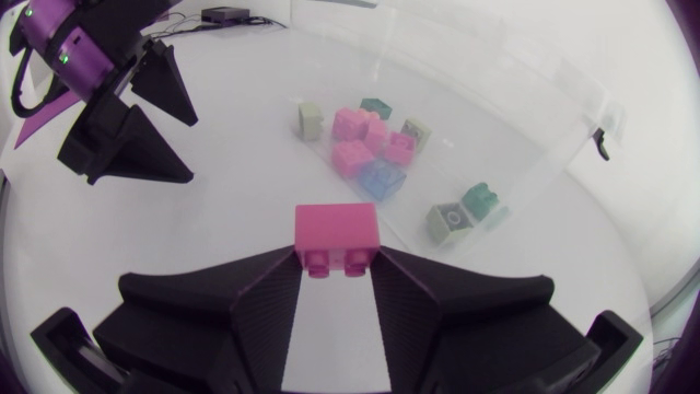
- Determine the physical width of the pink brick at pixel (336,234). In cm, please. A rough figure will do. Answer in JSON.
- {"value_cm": 3}
